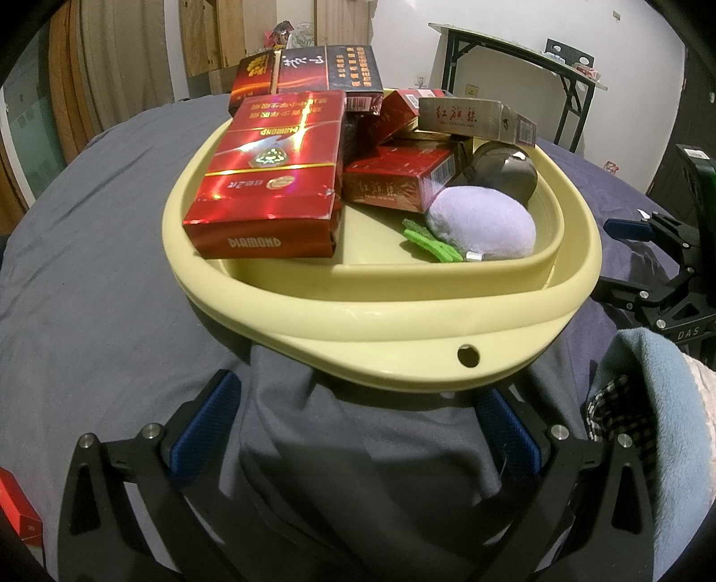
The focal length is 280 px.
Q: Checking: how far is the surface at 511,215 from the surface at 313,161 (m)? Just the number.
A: 0.099
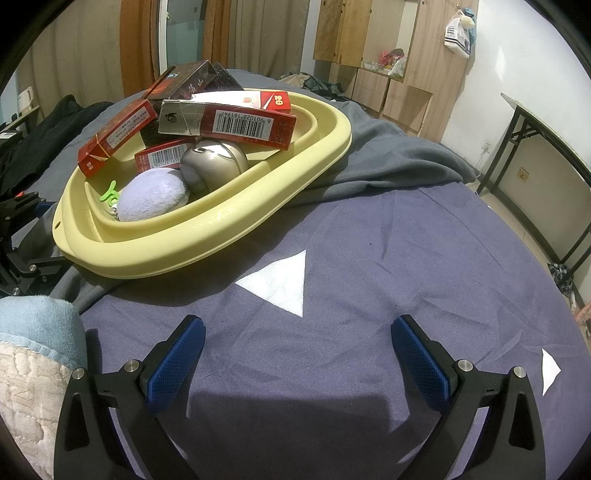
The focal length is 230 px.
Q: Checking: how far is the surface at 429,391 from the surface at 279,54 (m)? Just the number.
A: 2.228
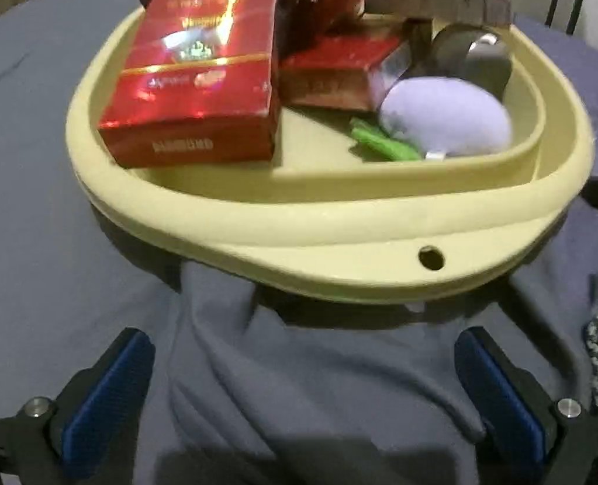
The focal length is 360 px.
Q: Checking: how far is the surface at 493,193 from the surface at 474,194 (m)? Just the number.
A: 0.007
